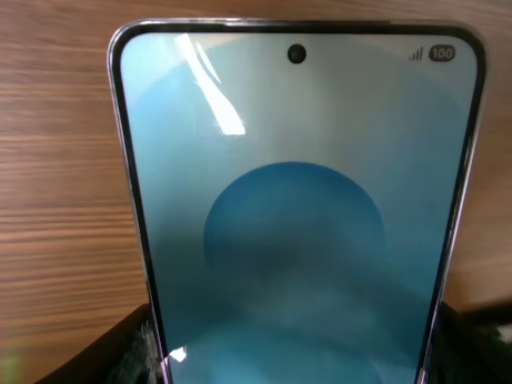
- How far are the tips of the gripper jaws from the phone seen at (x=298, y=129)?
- approx. 5.3 centimeters
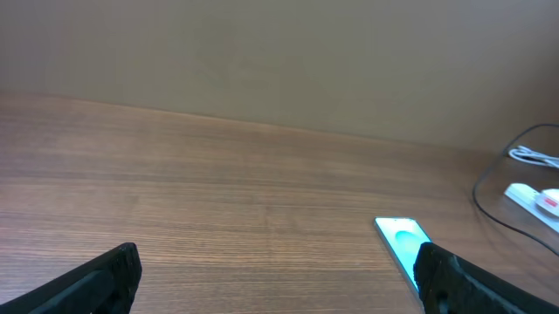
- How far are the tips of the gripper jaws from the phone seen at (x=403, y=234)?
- approx. 34.7 centimeters
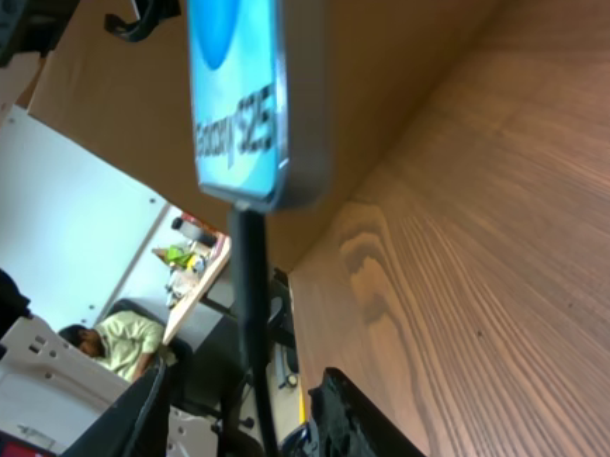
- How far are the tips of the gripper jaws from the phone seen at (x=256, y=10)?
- approx. 7.1 centimeters
